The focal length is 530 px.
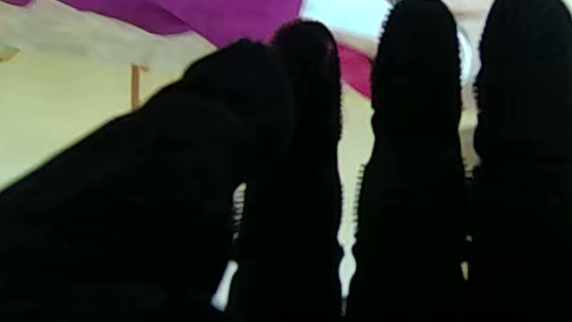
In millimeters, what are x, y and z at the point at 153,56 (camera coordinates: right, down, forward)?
(-138, -114, 605)

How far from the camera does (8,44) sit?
2.219ft

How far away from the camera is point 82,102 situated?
717 mm

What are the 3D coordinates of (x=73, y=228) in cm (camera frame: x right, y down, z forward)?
(-2.4, 0.8, 6.7)

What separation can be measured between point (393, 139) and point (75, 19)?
0.497 m

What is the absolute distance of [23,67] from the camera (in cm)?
74.2

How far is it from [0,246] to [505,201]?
83 millimetres

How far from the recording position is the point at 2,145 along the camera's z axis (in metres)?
0.711

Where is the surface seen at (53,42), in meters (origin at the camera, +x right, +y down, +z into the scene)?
(-0.245, -0.130, 0.626)

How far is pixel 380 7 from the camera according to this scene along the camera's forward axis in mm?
341

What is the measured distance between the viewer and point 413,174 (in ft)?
0.352

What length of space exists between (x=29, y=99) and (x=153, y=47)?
24.3 cm

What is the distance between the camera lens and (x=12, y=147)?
27.91 inches

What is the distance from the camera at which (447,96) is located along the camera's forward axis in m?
0.108

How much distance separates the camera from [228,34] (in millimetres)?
394
